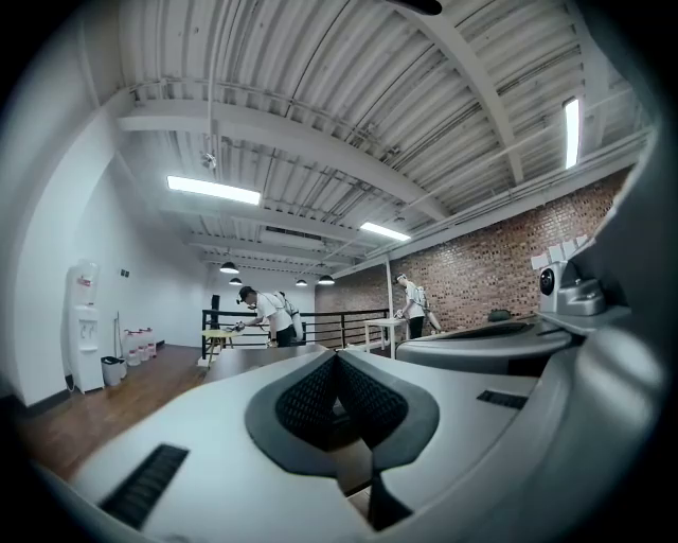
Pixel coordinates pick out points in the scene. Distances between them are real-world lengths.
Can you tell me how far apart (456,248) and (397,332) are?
103.06 inches

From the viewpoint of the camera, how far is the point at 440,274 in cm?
334.7

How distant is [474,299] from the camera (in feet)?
8.562

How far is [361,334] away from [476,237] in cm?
390.2

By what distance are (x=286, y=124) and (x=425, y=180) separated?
90.56 inches

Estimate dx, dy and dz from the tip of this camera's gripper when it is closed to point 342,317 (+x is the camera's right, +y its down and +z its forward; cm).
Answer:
(17.6, 113.3, 354.9)

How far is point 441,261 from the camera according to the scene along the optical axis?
10.968 feet

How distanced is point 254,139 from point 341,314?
3543 mm

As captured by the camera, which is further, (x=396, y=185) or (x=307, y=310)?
(x=307, y=310)

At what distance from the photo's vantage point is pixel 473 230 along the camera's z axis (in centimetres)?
270.7

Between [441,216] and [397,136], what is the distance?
189.9 cm

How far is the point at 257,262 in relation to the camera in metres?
5.577

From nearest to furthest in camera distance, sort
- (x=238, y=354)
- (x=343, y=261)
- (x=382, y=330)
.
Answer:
(x=238, y=354) < (x=382, y=330) < (x=343, y=261)

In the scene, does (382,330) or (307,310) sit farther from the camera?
(307,310)

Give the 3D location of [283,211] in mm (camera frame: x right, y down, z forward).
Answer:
(-1095, -1193, 3199)

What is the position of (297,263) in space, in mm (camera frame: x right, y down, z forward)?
(-1486, -159, 6161)

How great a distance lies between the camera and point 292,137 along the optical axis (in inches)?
51.34

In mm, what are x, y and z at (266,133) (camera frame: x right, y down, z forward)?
(-662, -1305, 1199)

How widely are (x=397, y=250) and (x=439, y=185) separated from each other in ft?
7.577

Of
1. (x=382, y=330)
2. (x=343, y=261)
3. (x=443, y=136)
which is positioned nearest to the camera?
(x=443, y=136)

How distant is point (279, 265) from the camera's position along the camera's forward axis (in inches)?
232.74

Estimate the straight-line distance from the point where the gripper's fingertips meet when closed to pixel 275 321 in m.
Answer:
2.104

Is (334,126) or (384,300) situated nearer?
(334,126)

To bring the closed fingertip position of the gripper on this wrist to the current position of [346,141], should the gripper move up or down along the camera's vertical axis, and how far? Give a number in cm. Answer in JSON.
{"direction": "up", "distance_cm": 164.9}

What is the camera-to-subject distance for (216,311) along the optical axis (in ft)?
8.093

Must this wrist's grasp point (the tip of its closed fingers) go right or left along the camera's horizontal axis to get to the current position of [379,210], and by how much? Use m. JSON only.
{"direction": "right", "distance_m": 0.956}

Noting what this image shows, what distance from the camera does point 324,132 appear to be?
1.561m
